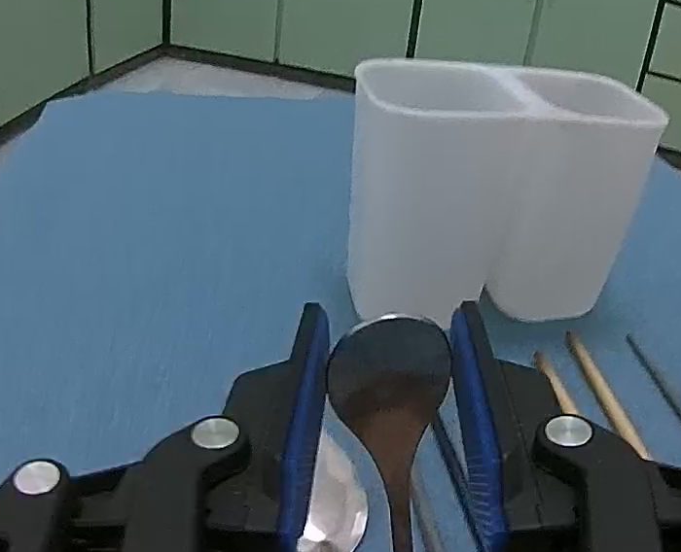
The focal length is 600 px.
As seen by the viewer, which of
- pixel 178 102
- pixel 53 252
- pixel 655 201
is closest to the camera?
pixel 53 252

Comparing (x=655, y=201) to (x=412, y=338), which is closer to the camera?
(x=412, y=338)

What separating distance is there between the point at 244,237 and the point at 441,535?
0.211 metres

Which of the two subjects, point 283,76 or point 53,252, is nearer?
point 53,252

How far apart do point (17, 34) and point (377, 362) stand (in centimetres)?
164.6

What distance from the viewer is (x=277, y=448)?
0.080 meters

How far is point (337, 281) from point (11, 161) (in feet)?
0.874

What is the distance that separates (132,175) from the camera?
0.396 metres

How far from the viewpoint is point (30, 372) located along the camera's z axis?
251 millimetres

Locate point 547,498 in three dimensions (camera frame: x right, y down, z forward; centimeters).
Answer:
(2.5, 3.0, 7.0)

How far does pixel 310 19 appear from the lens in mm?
1831

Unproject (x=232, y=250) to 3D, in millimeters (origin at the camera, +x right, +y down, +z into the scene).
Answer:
(-63, -14, 343)

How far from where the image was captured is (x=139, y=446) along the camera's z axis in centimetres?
23.2

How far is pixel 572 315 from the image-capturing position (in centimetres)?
31.7

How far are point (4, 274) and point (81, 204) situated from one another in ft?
0.269

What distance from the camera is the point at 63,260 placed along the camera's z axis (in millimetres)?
317

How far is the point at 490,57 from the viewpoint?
169.7 cm

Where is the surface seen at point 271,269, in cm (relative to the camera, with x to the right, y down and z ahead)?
(-3.8, -0.3, 33.4)

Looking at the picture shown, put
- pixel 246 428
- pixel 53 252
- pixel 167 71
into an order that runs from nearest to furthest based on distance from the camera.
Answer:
pixel 246 428 < pixel 53 252 < pixel 167 71

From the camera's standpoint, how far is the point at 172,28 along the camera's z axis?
202.7cm

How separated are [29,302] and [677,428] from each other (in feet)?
1.093

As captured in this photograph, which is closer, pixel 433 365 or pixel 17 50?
pixel 433 365

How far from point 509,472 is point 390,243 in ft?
0.662
